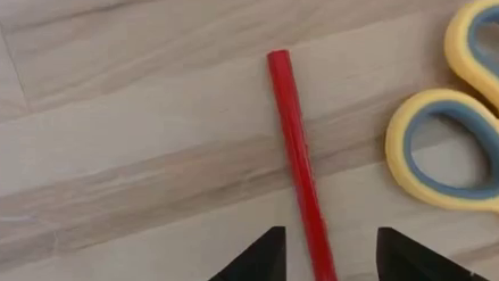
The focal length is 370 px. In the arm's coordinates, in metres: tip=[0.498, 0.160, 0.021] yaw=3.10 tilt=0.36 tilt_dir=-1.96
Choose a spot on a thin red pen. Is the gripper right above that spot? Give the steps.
Thin red pen: at (277, 57)
Spot straight below the gripper: (319, 231)
Error right in the image ≈ -0.014 m
Error up in the image ≈ 0.057 m
Image right, in the arm's axes = (cos(yaw), sin(yaw)) = (cos(3.10), sin(3.10)) = (-0.999, 0.042)
Image up, in the arm's axes = (-sin(yaw), cos(yaw)) = (-0.042, -0.999)
Move = error right * image right + error up * image up = -0.014 * (-0.999, 0.042) + 0.057 * (-0.042, -0.999) = (0.012, -0.058) m
New position = tip + move = (0.498, 0.160) + (0.012, -0.058) = (0.510, 0.102) m
Distance to move = sqrt(0.012^2 + (-0.058)^2) = 0.059 m
Lined up (within 0.02 m)? 0.059 >= 0.02, so no
